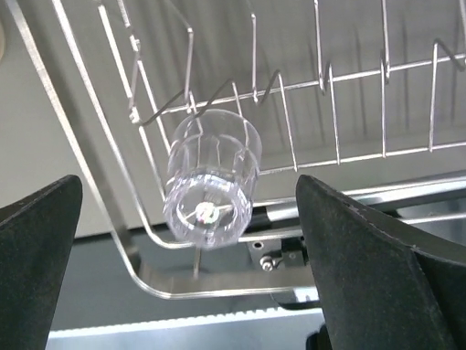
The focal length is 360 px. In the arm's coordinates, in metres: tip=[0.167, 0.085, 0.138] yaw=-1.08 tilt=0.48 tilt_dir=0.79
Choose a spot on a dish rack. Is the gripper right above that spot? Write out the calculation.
Dish rack: pixel (198, 285)
Where the gripper would land: (216, 92)
Error right in the picture ≈ 0.002 m
Error up in the picture ≈ -0.085 m
Picture right, in the arm's axes = (cos(yaw), sin(yaw)) = (cos(-1.08), sin(-1.08)) = (0.471, -0.882)
Picture up, in the arm's axes = (-sin(yaw), cos(yaw)) = (0.882, 0.471)
Move = error right × picture right + error up × picture up = 0.002 × (0.471, -0.882) + (-0.085) × (0.882, 0.471) = (-0.074, -0.042) m
Target = tip + move = (0.167, 0.085) + (-0.074, -0.042) = (0.093, 0.043) m
Distance to move = √((-0.074)² + (-0.042)²) = 0.085 m
Lined up (within 0.02 m)? 0.085 ≥ 0.02, so no
